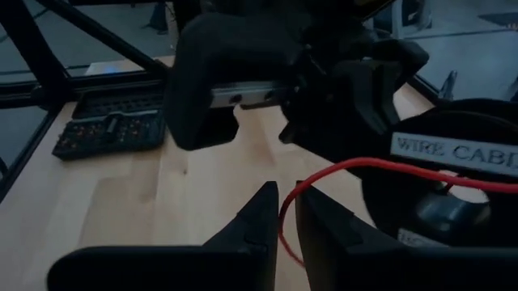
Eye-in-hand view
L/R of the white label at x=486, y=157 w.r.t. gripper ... right
